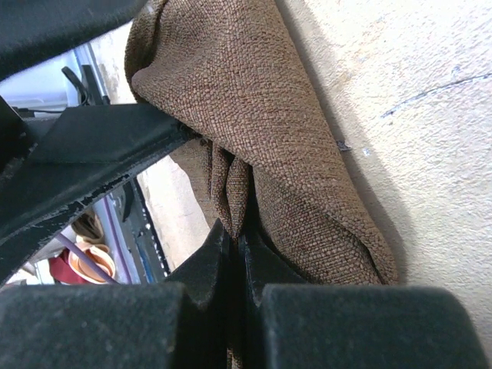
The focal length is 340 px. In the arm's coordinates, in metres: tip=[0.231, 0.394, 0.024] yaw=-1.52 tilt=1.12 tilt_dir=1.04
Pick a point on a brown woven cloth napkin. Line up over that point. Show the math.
Brown woven cloth napkin: pixel (214, 68)
Where the gripper would land: (234, 224)
Error right in the image ≈ 0.023 m (measured in the arm's xy plane; from this camera angle, the point appears left of the landing spot)
Error up in the image ≈ 0.067 m
Image right, in the arm's axes = (cos(yaw), sin(yaw)) = (cos(-1.52), sin(-1.52)) = (0.051, -0.999)
Image up, in the arm's axes = (-sin(yaw), cos(yaw)) = (0.999, 0.051)
Move = error right × image right + error up × image up = 0.023 × (0.051, -0.999) + 0.067 × (0.999, 0.051) = (0.068, -0.020) m
Target = tip + move = (0.231, 0.394) + (0.068, -0.020) = (0.299, 0.374) m
Length of the move = √(0.068² + (-0.020)²) = 0.071 m
Already lined up (within 0.02 m)? 0.071 ≥ 0.02, so no
